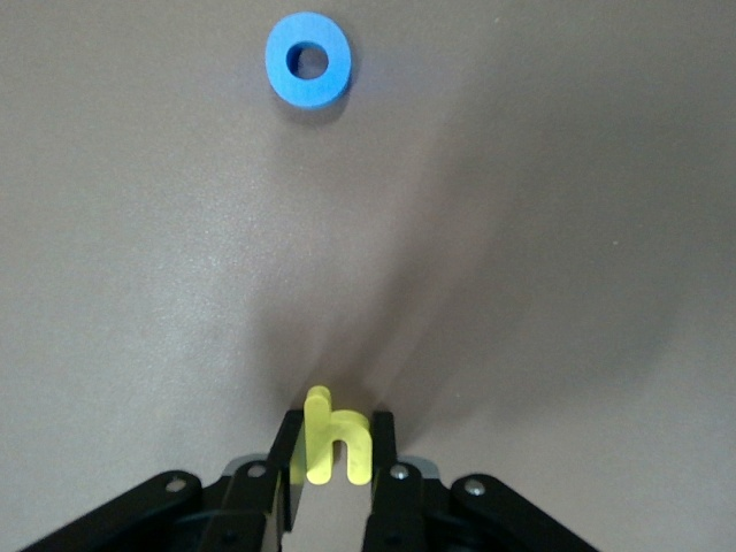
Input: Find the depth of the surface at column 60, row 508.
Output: Around 16.5 cm.
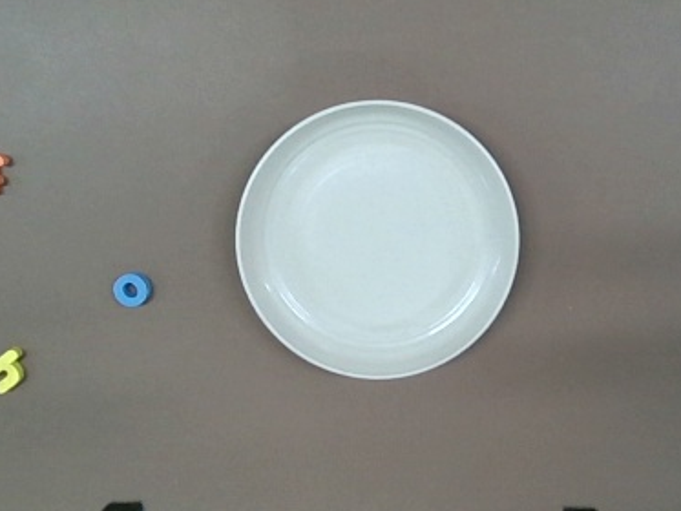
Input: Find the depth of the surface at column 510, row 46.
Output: Around 48.3 cm.
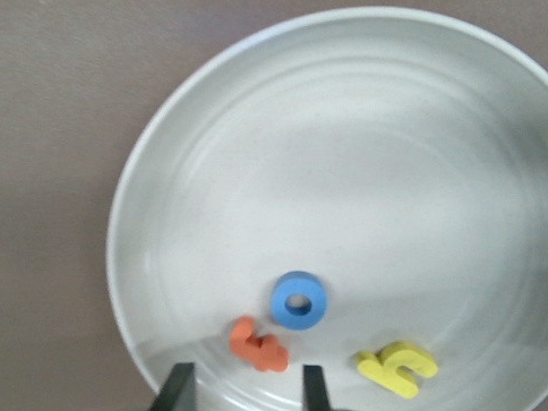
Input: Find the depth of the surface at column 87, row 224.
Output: Around 19.5 cm.
